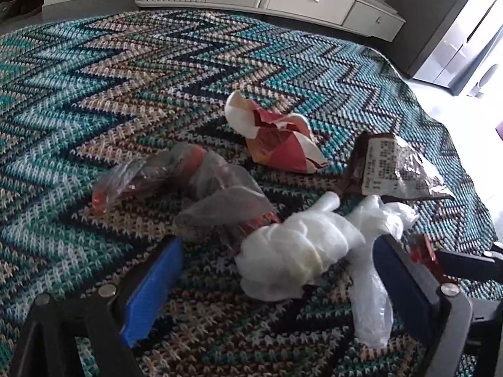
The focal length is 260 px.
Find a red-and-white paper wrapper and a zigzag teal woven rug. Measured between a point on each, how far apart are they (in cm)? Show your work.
Red-and-white paper wrapper: at (278, 141), depth ≈ 14.4 cm
Zigzag teal woven rug: at (187, 58), depth ≈ 19.8 cm
Gap in the image plane ≈ 11.0 cm
Depth gap = 19.8 − 14.4 = 5.4 cm
Total distance = √(gap in the image plane² + depth gap²) = √(11.0² + 5.4²) = 12.3 cm
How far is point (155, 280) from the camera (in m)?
0.08
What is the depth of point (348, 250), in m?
0.11
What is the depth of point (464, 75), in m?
2.05
